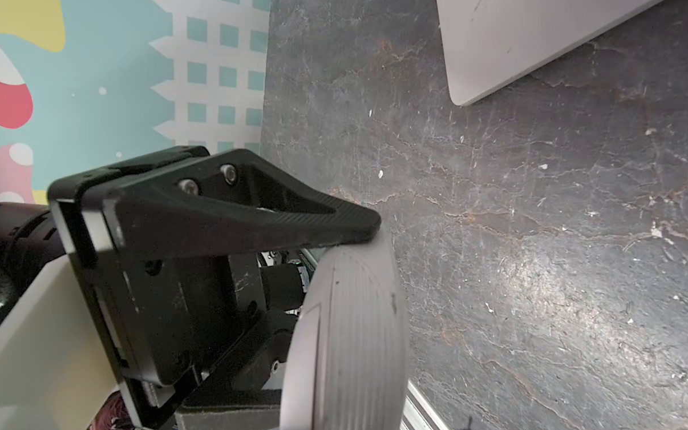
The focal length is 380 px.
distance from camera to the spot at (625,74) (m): 0.20
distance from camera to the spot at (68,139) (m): 0.61
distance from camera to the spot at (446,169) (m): 0.31
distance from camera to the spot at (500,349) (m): 0.27
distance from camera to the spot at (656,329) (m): 0.19
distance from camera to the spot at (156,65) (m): 0.63
